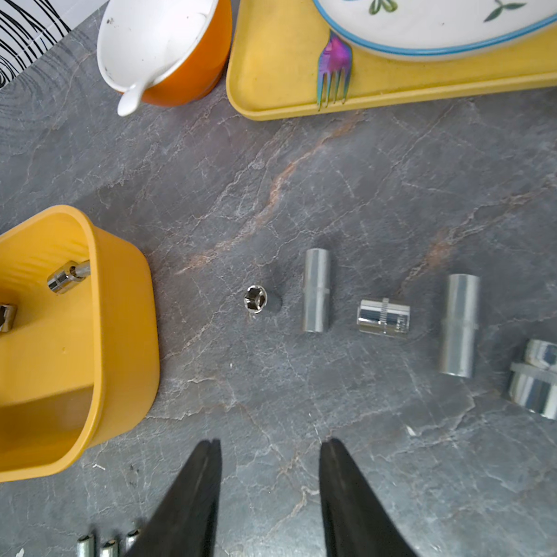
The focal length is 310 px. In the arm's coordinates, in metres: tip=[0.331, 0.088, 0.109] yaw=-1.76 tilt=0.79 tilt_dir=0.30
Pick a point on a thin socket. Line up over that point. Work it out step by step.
Thin socket: pixel (316, 275)
Going straight down, the gripper lands at: (342, 405)
Error right in the picture ≈ -0.009 m
Error up in the picture ≈ 0.070 m
Picture right, in the arm's axes = (cos(yaw), sin(yaw)) = (cos(-1.76), sin(-1.76)) = (-0.188, -0.982)
Picture up, in the arm's axes = (-sin(yaw), cos(yaw)) = (0.982, -0.188)
Move = error right × picture right + error up × picture up = -0.009 × (-0.188, -0.982) + 0.070 × (0.982, -0.188) = (0.070, -0.004) m
Goal = tip + move = (0.331, 0.088) + (0.070, -0.004) = (0.401, 0.084) m
Distance to move = √(0.070² + (-0.004)²) = 0.070 m
Lined up before moving (within 0.02 m)? 0.070 ≥ 0.02, so no
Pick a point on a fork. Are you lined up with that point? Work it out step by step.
Fork: pixel (334, 62)
Going straight down, the gripper lands at: (342, 405)
Error right in the picture ≈ 0.005 m, ignoring height (the point only appears left of the landing spot because of the viewpoint)
Error up in the picture ≈ 0.212 m
Picture right, in the arm's axes = (cos(yaw), sin(yaw)) = (cos(-1.76), sin(-1.76)) = (-0.188, -0.982)
Picture up, in the arm's axes = (-sin(yaw), cos(yaw)) = (0.982, -0.188)
Move = error right × picture right + error up × picture up = 0.005 × (-0.188, -0.982) + 0.212 × (0.982, -0.188) = (0.207, -0.045) m
Goal = tip + move = (0.331, 0.088) + (0.207, -0.045) = (0.538, 0.043) m
Distance to move = √(0.207² + (-0.045)²) = 0.212 m
Lined up (within 0.02 m)? 0.212 ≥ 0.02, so no
